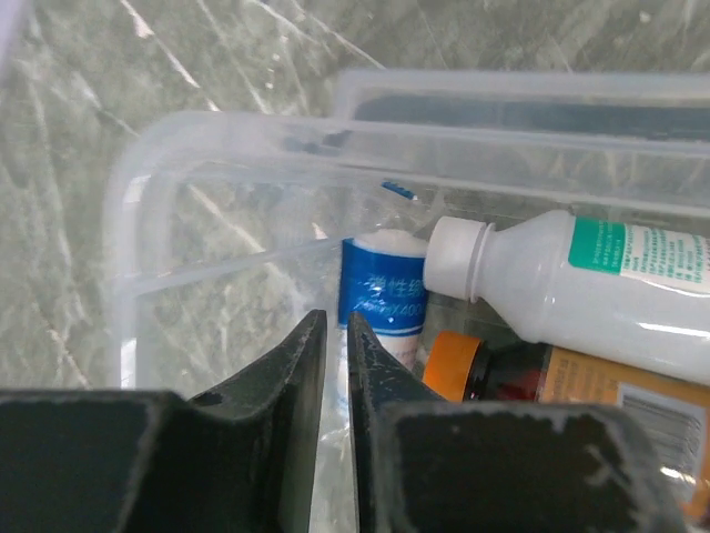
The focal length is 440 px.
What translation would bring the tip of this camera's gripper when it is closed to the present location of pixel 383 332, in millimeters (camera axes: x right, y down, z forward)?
(10, 6, 23)

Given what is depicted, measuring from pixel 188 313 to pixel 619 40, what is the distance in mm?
246

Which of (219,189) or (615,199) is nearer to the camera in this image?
(615,199)

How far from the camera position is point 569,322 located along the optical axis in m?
0.13

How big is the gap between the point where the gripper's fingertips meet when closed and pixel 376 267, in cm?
2.7

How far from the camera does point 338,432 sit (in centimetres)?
22.6

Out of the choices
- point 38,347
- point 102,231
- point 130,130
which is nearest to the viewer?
point 130,130

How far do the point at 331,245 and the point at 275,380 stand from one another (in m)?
0.13

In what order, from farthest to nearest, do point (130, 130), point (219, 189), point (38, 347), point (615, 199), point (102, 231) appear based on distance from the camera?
point (38, 347) → point (102, 231) → point (130, 130) → point (219, 189) → point (615, 199)

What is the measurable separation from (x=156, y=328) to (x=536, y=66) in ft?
0.82

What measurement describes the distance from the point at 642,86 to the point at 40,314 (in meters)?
0.40

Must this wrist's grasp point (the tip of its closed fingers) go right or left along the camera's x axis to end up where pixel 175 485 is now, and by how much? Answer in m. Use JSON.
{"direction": "left", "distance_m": 0.016}

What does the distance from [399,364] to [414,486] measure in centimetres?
6.5

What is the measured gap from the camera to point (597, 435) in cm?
3.2

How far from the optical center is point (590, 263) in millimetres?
126

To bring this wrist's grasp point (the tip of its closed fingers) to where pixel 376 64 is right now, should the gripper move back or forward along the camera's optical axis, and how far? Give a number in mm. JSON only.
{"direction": "forward", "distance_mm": 39}

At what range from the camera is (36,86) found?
0.939 feet

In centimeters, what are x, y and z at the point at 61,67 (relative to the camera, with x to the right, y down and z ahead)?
(-18.6, -12.8, 27.3)

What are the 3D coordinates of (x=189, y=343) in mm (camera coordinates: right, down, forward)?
(-100, 45, 263)

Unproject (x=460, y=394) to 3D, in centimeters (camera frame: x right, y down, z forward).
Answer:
(3.9, 4.5, 15.7)

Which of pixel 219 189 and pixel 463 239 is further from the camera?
pixel 219 189

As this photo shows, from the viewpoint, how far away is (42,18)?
0.897ft

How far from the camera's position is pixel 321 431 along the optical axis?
231 millimetres

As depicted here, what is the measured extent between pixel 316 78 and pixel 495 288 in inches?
5.01

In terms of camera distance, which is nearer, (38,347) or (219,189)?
(219,189)

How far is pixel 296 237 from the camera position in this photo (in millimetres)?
219

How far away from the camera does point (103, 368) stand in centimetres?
30.4
